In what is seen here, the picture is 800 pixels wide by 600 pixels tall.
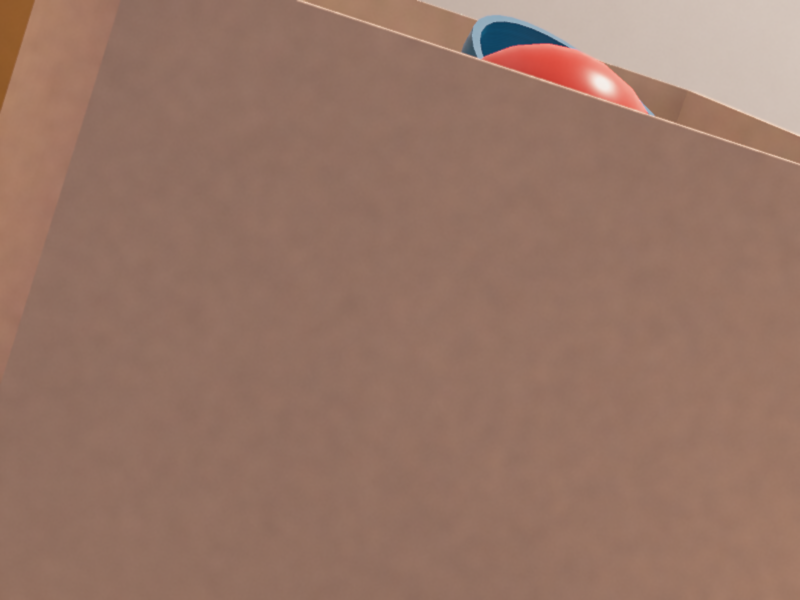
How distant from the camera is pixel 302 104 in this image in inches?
21.11

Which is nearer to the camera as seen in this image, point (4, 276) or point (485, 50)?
point (4, 276)

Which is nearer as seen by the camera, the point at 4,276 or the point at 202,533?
the point at 202,533

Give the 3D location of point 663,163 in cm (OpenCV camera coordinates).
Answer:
(6.2, -3.2, 55.4)

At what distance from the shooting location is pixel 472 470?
56.1cm

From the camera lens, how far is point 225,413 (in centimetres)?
54.8

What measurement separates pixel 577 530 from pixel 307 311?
0.09 metres

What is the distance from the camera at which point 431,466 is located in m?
0.56

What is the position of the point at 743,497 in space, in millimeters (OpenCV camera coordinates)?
(83, 48, 575)

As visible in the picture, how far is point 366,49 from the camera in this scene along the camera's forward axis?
21.11 inches

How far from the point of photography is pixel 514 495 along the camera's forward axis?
56.5 cm

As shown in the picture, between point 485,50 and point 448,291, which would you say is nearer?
point 448,291

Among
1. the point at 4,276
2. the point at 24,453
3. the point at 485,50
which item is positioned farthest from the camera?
the point at 485,50

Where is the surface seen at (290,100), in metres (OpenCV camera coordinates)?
(-0.025, -0.045, 0.536)

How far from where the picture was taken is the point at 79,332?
1.766 ft

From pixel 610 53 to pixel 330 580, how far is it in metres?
3.03

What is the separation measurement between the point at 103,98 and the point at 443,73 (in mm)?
77

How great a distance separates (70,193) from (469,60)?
96 millimetres

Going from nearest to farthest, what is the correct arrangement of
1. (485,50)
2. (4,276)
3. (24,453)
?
(24,453), (4,276), (485,50)

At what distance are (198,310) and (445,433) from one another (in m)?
0.07

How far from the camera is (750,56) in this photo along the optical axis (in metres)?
3.44

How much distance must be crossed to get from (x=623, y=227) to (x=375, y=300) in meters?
0.06

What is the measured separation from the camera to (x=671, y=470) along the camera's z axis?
1.871ft
